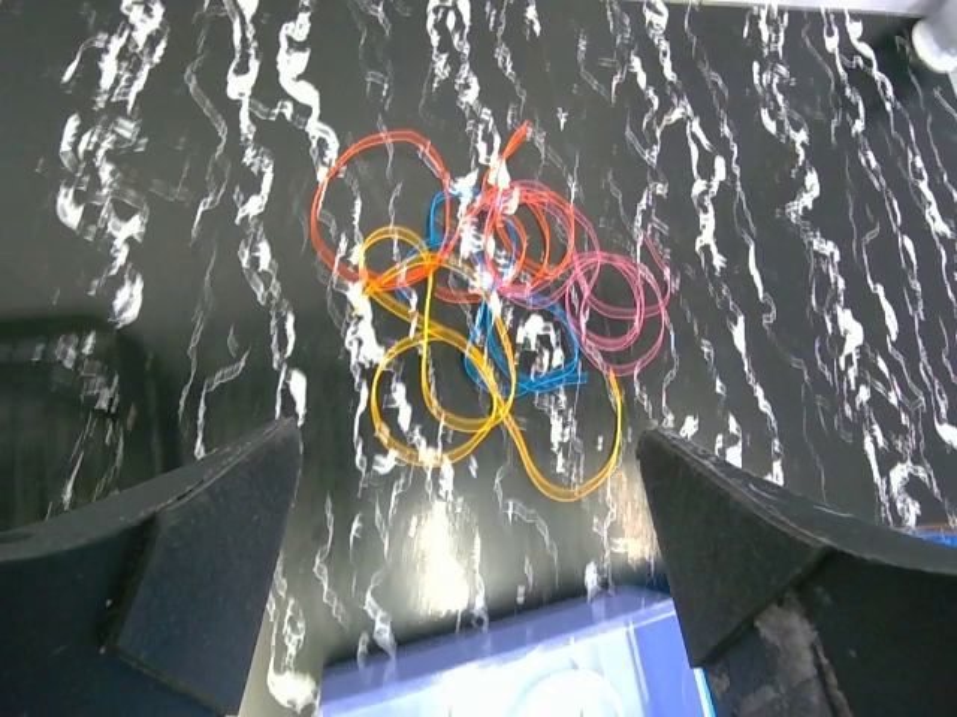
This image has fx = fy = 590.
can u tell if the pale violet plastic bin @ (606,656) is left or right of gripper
Right.

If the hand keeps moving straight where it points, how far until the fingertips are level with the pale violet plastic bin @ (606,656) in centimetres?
About 2.7 cm.

